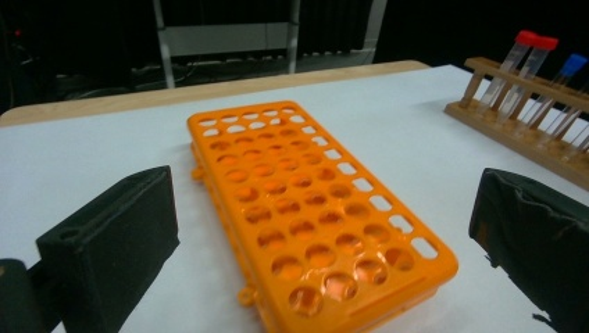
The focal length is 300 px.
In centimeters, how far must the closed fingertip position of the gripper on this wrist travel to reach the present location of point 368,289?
9.1

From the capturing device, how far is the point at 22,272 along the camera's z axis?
49mm

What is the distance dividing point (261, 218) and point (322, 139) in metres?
0.120

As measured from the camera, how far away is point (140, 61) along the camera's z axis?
1.909 m

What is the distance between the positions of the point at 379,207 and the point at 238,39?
175.2 cm

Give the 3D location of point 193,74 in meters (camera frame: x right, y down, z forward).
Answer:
(-0.678, -0.624, 2.022)

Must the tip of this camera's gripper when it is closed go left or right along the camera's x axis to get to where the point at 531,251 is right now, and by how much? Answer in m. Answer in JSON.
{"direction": "right", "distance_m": 0.044}

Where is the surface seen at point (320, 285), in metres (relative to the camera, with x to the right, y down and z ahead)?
(0.014, 0.067, 0.170)

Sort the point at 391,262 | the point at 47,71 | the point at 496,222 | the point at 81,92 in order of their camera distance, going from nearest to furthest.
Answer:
the point at 496,222 < the point at 391,262 < the point at 47,71 < the point at 81,92

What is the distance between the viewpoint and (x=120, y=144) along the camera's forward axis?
1.102 ft

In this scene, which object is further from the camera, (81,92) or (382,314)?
(81,92)

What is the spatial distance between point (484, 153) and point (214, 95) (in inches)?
15.89

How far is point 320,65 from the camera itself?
2.359m

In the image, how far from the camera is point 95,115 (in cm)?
37.8

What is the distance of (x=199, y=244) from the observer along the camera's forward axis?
0.243 m

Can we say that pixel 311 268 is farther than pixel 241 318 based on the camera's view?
No

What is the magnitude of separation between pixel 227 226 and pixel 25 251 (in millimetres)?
149

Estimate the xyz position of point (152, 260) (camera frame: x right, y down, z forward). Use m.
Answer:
(-0.035, 0.023, 0.074)

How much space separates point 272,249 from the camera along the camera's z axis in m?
0.189

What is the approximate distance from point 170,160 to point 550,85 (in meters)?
0.458

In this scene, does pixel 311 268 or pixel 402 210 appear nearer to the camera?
pixel 311 268

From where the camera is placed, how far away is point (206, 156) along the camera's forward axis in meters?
0.256

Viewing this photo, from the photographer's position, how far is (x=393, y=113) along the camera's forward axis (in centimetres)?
46.0

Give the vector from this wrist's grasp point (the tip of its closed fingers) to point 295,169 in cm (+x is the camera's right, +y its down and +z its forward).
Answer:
(-0.9, -0.5, 13.8)

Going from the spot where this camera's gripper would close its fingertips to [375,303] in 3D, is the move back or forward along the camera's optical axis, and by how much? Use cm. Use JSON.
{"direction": "forward", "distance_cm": 5.3}

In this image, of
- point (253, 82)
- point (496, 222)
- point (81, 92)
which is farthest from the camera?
point (81, 92)
